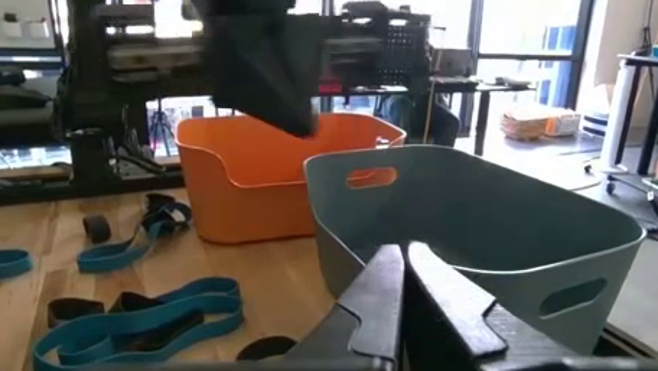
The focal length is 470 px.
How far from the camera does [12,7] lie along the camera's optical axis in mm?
2227

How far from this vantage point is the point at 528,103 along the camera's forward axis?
15.823 ft

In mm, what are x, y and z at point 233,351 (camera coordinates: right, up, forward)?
(-74, -130, 372)

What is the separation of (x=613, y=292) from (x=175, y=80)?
31.6 cm

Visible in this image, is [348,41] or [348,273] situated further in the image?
[348,273]

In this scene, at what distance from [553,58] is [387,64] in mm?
4951

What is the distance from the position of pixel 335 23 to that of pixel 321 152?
409 mm

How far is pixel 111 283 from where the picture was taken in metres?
0.466

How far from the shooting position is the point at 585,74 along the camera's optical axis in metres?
4.632

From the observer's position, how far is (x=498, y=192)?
0.455 metres

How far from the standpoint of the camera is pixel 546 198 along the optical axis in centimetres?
40.3

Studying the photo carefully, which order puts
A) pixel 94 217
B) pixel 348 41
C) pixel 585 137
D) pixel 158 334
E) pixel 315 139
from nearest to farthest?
pixel 348 41, pixel 158 334, pixel 94 217, pixel 315 139, pixel 585 137

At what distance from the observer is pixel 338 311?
7.2 centimetres

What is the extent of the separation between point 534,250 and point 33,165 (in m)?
0.742

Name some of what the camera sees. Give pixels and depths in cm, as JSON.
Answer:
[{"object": "slate basket", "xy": [471, 241], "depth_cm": 49.0}]

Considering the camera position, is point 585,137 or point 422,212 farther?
point 585,137

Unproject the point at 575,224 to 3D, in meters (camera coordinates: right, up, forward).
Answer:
(0.206, -0.033, 0.376)

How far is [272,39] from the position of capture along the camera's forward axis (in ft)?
0.901
